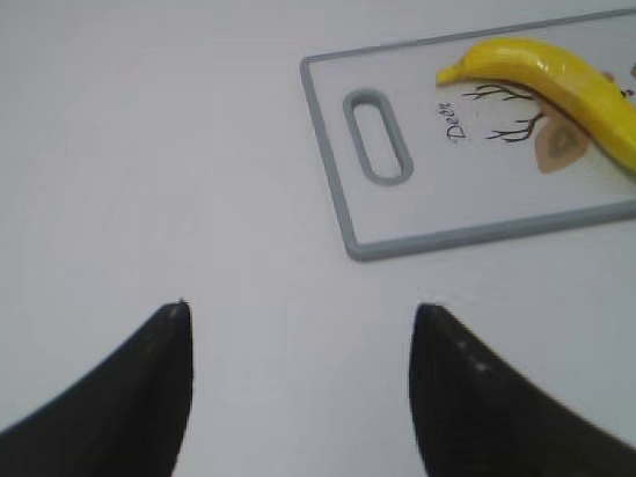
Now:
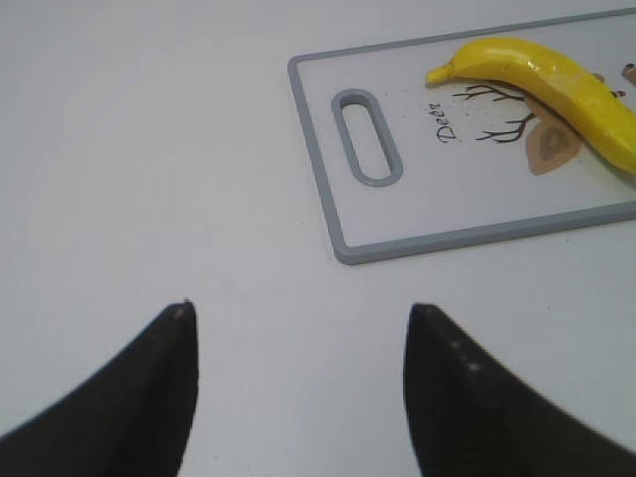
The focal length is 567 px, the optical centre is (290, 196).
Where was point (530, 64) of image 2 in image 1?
[539, 64]
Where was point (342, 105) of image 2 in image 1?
[353, 105]
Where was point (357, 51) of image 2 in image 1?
[368, 51]
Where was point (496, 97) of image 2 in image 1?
[506, 97]
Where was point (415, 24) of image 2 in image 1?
[425, 24]
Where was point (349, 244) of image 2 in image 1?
[360, 242]
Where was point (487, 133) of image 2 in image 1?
[496, 132]
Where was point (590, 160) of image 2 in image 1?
[598, 159]
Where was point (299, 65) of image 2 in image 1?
[311, 65]
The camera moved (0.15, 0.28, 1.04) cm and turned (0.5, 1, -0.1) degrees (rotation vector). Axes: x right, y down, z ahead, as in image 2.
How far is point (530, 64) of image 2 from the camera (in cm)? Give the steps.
Same point in image 1: (539, 64)
Lens distortion: small
Corrected for the turn = (539, 64) rotated by (-0.5, -1, 0.1) degrees = (527, 71)
Parallax in y = 71 - 64 = 7 px, too small to triangulate
Estimated depth: about 46.0 cm
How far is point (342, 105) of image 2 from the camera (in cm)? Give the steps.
Same point in image 1: (353, 105)
Lens distortion: small
Corrected for the turn = (353, 105) rotated by (-0.5, -1, 0.1) degrees = (343, 110)
Parallax in y = 110 - 105 = 5 px, too small to triangulate
Estimated depth: about 48.7 cm
